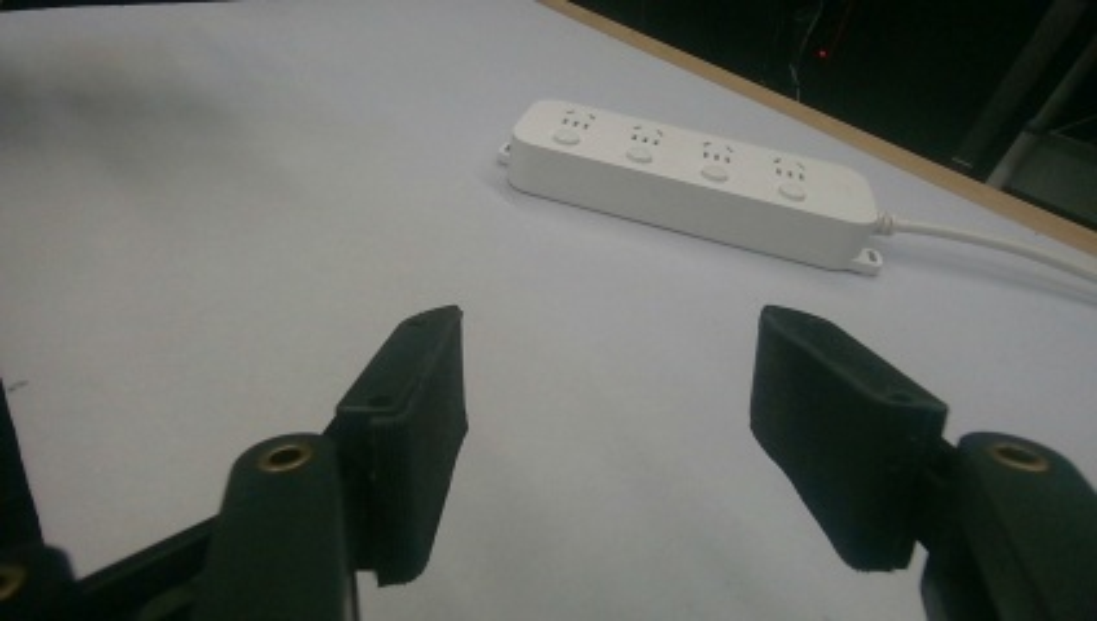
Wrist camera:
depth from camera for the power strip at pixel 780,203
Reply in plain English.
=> The camera is 11.4 inches from the power strip at pixel 780,203.
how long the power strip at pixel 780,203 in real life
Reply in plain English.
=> 7.6 inches end to end.
